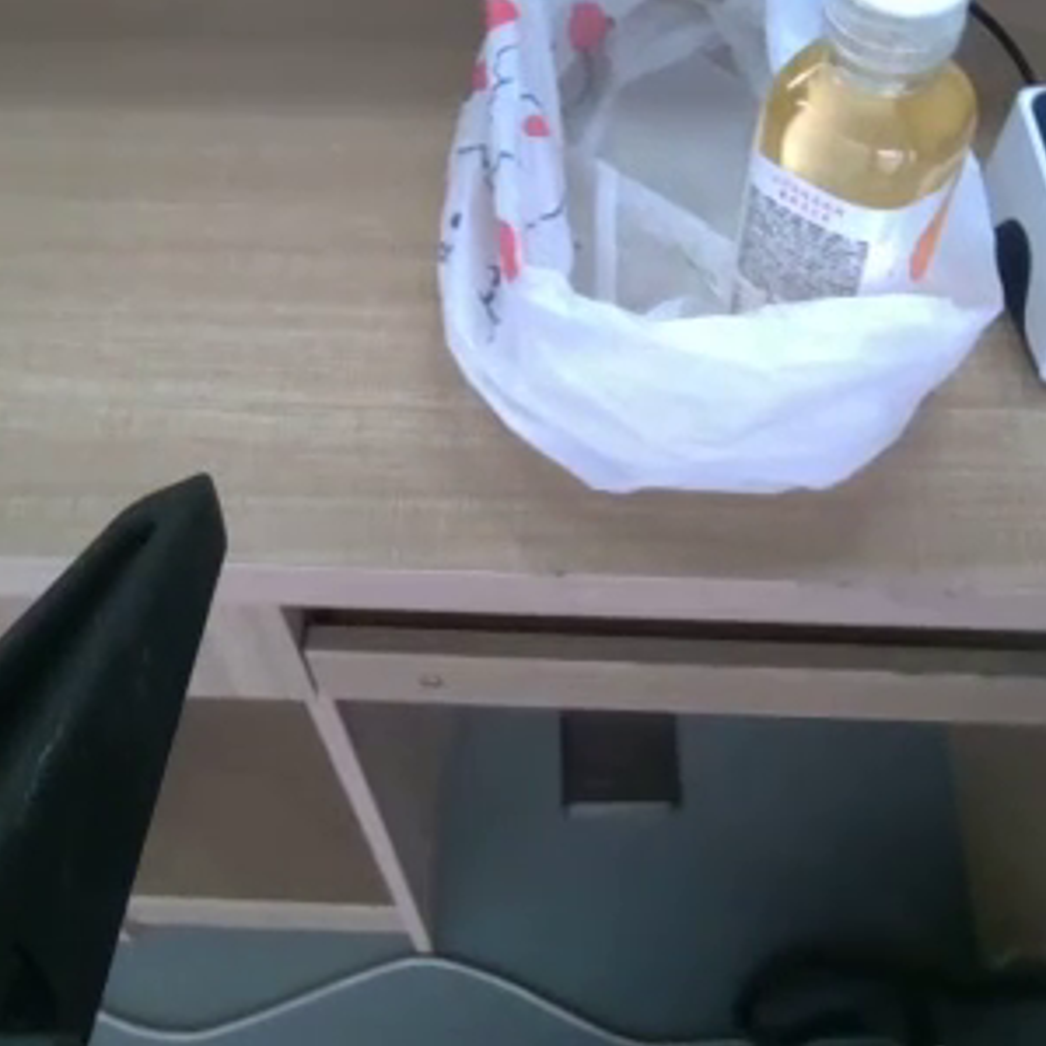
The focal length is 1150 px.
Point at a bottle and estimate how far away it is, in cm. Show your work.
Position in the image: (858, 99)
Opposite edges: (764, 112), (966, 152)
Apparent size = √((966 − 764)² + (152 − 112)²) = 206 px
Physical size ≈ 6.3 cm
Depth = focal length × physical size / apparent size = 1150 × 6.3 / 206 = 35.2 cm
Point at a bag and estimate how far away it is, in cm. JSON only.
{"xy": [659, 257], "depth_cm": 50.1}
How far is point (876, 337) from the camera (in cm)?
34.8
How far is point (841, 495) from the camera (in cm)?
44.1
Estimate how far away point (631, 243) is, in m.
0.504
